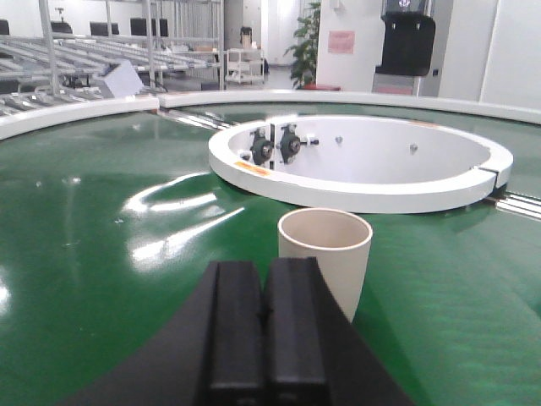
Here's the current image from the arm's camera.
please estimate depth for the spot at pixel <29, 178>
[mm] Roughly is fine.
722

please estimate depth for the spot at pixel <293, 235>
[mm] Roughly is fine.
378

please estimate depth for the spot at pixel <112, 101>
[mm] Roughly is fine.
1288

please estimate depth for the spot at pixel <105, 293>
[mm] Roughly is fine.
421

